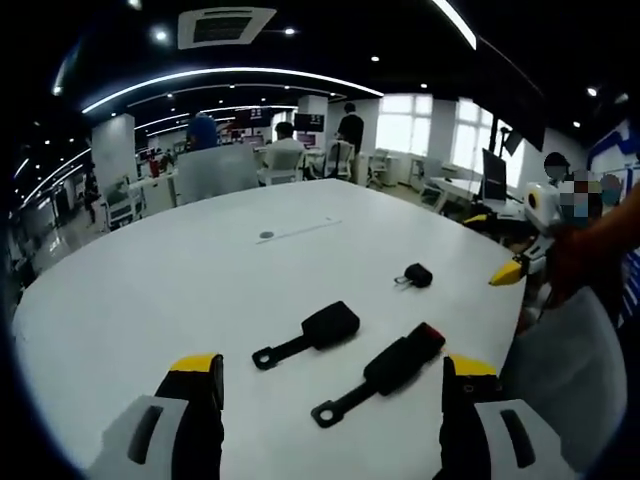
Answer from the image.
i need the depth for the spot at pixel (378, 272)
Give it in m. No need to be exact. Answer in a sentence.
Relative to the camera, the spot at pixel (378, 272) sits at a depth of 0.4m.
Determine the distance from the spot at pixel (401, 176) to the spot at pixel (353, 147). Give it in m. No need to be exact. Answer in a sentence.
A string stretched from the spot at pixel (401, 176) to the spot at pixel (353, 147) would measure 2.1m.
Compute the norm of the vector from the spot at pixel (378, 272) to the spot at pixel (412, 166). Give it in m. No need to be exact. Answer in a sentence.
The vector from the spot at pixel (378, 272) to the spot at pixel (412, 166) has a length of 4.8m.
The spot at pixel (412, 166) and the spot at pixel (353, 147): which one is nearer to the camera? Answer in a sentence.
In this photo, of the spot at pixel (412, 166) and the spot at pixel (353, 147), the one closer to the camera is the spot at pixel (353, 147).
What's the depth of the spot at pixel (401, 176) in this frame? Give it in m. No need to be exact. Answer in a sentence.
The range from the camera to the spot at pixel (401, 176) is 4.7m.
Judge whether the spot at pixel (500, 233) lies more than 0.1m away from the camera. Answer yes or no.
Yes
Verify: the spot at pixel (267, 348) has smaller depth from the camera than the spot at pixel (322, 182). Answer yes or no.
Yes
